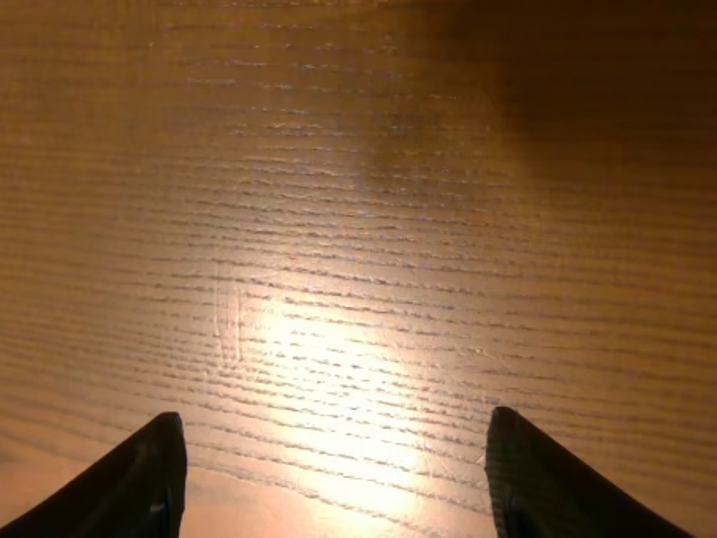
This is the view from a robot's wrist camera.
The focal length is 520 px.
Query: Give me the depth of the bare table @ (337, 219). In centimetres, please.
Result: I'd estimate 16.0 centimetres.
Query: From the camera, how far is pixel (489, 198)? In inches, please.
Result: The camera is 6.0 inches from pixel (489, 198).
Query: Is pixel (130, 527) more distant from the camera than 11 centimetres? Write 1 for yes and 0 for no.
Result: 0
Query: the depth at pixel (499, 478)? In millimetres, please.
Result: About 87 millimetres.
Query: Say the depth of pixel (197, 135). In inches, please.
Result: 6.2 inches, roughly.
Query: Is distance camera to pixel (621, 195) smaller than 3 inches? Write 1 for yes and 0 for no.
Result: 0
